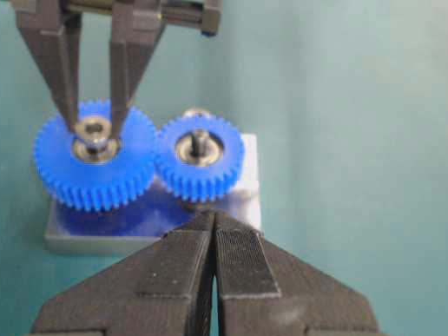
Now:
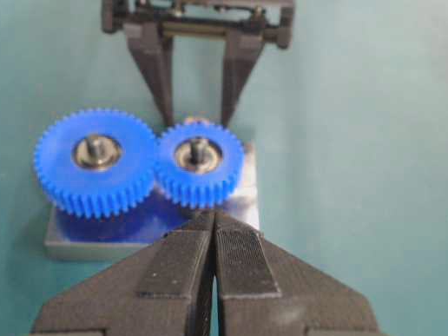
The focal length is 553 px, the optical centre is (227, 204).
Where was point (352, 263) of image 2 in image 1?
[354, 257]
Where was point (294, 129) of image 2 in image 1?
[296, 122]
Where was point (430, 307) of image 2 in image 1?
[433, 302]
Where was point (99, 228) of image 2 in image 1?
[99, 222]
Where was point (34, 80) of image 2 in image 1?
[33, 72]
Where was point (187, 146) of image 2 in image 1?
[187, 139]
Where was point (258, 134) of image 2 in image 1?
[260, 126]
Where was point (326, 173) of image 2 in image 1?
[328, 166]
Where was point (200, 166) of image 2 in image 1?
[201, 159]
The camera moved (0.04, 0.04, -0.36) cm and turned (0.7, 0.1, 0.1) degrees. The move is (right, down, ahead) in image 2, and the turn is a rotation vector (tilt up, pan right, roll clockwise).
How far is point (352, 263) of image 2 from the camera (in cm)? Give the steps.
Same point in image 1: (354, 257)
Lens distortion: small
With the camera's turn undone = (354, 257) rotated by (-0.7, -0.1, -0.1) degrees = (353, 264)
Shift in x = 353 - 352 = 1 px, too small to triangulate
Estimated depth: about 40.6 cm
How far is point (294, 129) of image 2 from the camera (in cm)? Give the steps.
Same point in image 1: (296, 122)
Lens distortion: small
With the camera's turn undone = (296, 122) rotated by (-0.7, -0.1, -0.1) degrees = (295, 129)
Shift in x = 295 - 294 = 1 px, too small to triangulate
Estimated depth: about 48.5 cm
